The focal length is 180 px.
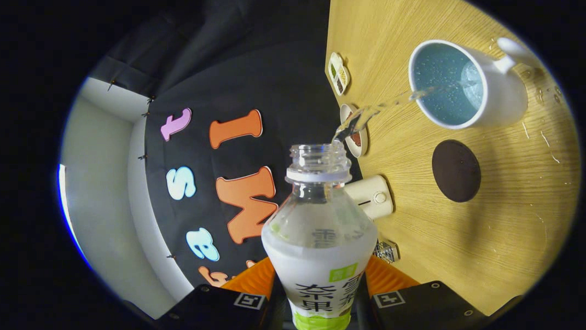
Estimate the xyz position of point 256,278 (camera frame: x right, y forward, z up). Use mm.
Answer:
(-28, 93, -83)

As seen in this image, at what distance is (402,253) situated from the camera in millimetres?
352

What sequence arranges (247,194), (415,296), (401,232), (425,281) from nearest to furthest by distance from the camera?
(415,296)
(425,281)
(401,232)
(247,194)

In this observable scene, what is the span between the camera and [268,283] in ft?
0.289

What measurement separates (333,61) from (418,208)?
59.6 cm

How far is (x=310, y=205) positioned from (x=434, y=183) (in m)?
0.258

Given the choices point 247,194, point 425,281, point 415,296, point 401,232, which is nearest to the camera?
point 415,296

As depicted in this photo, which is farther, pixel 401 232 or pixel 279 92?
pixel 279 92

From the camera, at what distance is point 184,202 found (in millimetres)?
868

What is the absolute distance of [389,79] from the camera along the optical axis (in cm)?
27.3

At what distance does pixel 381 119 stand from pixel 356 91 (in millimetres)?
167

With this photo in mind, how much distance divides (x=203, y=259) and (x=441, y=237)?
111.5 centimetres

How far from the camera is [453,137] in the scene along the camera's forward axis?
16.1cm

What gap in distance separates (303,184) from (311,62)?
0.968 m

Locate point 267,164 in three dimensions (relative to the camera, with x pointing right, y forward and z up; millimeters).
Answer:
(-111, 780, 4)

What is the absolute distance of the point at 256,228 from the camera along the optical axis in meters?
0.754

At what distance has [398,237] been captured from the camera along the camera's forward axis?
0.381m

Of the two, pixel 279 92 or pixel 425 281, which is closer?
pixel 425 281

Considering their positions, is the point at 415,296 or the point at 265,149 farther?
the point at 265,149

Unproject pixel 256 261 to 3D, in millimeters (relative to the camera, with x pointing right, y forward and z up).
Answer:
(-200, 751, -536)

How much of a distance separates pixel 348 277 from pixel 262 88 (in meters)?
0.942

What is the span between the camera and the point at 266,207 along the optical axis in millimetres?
755

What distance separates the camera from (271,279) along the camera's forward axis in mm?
92
